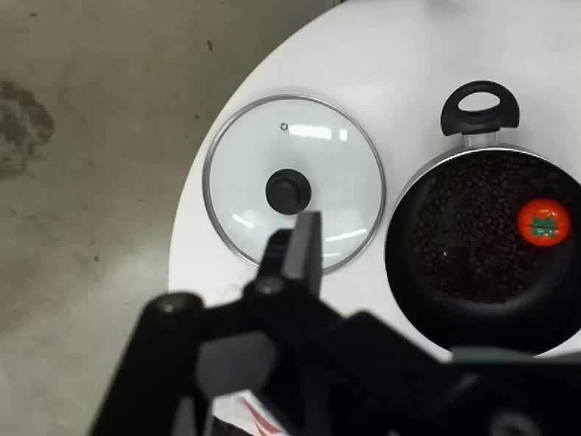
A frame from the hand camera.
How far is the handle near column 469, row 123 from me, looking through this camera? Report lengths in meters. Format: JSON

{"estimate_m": 0.581}

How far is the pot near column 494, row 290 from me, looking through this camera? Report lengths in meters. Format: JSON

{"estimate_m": 0.711}

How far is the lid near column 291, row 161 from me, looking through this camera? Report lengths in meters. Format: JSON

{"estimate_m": 0.739}

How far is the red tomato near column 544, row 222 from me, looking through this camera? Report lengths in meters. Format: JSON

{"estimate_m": 0.655}

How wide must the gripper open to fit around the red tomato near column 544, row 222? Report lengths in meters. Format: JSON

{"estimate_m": 0.062}

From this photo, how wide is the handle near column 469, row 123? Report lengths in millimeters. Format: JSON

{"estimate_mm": 56}

